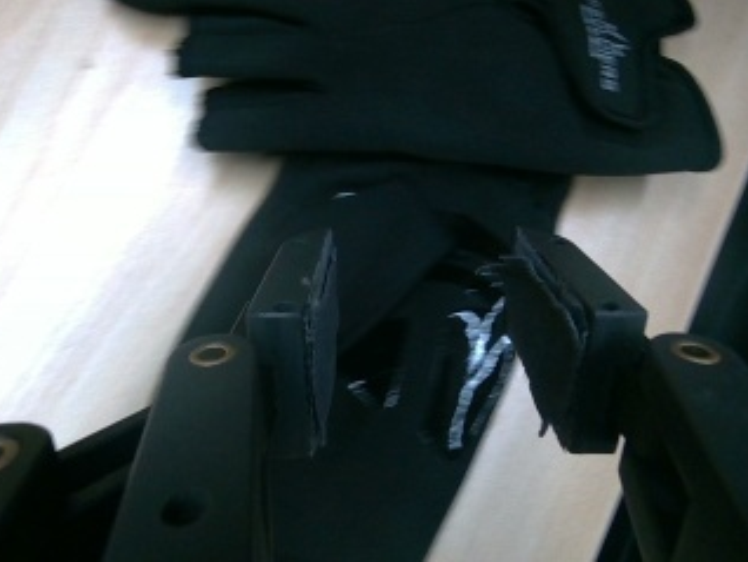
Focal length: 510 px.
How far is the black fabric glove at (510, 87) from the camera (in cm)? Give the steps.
True size ≈ 19.0 cm
Opposite edges: (179, 65), (704, 100)
Apparent size = √((704 − 179)² + (100 − 65)²) = 526 px
Distance from the camera = focal length × true size / apparent size = 510 × 19.0 / 526 = 18.4 cm
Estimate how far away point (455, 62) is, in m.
0.176
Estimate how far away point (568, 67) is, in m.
0.185
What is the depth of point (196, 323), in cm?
15.9
